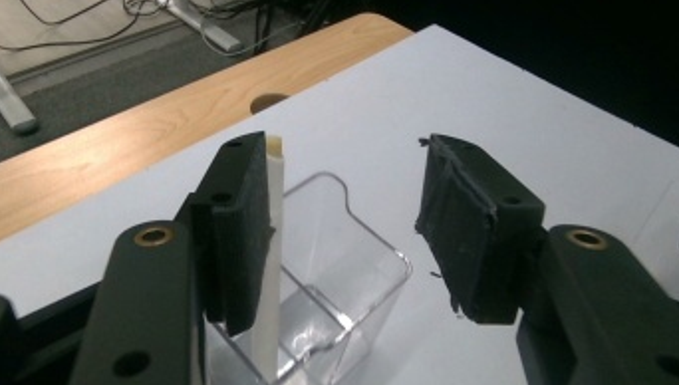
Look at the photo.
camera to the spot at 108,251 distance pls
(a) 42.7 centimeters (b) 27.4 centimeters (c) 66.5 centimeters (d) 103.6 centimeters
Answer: (b) 27.4 centimeters
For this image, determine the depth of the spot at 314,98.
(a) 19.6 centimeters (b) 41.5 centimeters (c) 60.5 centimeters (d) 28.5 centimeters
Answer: (b) 41.5 centimeters
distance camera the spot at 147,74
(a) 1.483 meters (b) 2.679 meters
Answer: (a) 1.483 meters
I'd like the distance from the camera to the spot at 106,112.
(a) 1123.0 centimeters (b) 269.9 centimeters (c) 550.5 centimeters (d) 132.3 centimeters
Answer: (d) 132.3 centimeters
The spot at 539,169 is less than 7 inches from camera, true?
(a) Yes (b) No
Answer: (b) No
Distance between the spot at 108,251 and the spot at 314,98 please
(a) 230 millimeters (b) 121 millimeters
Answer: (a) 230 millimeters
